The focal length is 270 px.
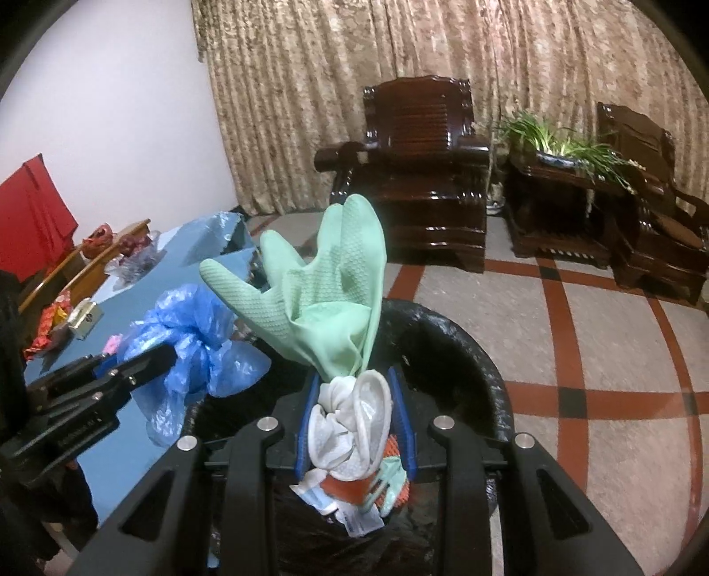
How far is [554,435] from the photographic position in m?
0.556

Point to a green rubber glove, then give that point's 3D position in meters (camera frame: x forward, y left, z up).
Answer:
(328, 301), at (0.123, 0.012, 0.000)

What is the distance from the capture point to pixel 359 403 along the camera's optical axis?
96mm

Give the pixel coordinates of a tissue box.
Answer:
(87, 319)

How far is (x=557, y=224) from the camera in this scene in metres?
1.196

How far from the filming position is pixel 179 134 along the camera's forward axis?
1682 mm

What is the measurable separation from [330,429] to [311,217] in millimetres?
2278

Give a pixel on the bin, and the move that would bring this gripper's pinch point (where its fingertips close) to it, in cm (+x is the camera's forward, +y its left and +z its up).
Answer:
(470, 355), offset (12.9, -11.8, -1.8)

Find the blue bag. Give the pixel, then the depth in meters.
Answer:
[191,337], 0.155 meters

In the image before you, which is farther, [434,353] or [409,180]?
[409,180]

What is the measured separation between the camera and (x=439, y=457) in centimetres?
6.5

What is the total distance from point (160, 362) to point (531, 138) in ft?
5.465

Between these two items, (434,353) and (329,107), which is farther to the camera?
(329,107)

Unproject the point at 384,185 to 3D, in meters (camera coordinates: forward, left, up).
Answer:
(1.379, -0.164, 0.631)

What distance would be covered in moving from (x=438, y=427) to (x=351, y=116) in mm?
2171

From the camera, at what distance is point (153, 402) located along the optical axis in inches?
5.24

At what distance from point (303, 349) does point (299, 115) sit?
2.349 metres

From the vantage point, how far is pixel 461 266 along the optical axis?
1272mm

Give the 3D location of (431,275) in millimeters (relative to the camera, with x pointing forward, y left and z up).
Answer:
(1257, -367, 125)

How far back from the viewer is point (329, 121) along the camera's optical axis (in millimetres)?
1800

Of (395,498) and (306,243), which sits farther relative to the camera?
(306,243)
